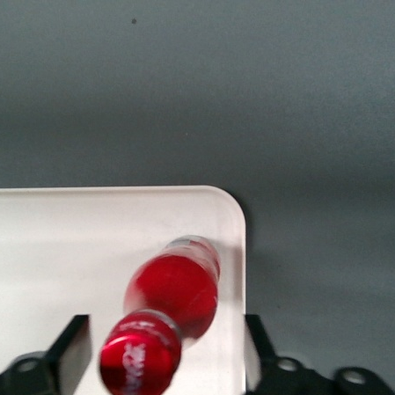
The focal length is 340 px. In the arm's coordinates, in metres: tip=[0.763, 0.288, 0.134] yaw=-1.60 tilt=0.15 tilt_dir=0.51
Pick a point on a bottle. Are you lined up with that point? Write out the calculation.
Bottle: pixel (173, 295)
Spot straight below the gripper: (162, 327)
Error right in the picture: about 0.006 m
Error up in the picture: about 0.015 m
Picture right, in the arm's axes = (cos(yaw), sin(yaw)) = (cos(-1.60), sin(-1.60)) = (-0.029, -1.000)
Picture up, in the arm's axes = (-sin(yaw), cos(yaw)) = (1.000, -0.029)
Move = error right * picture right + error up * picture up = 0.006 * (-0.029, -1.000) + 0.015 * (1.000, -0.029) = (0.015, -0.006) m
Goal = tip + move = (0.763, 0.288) + (0.015, -0.006) = (0.778, 0.282) m
Length of the move = sqrt(0.015^2 + (-0.006)^2) = 0.016 m
Lined up (within 0.02 m)? 0.016 < 0.02, so yes
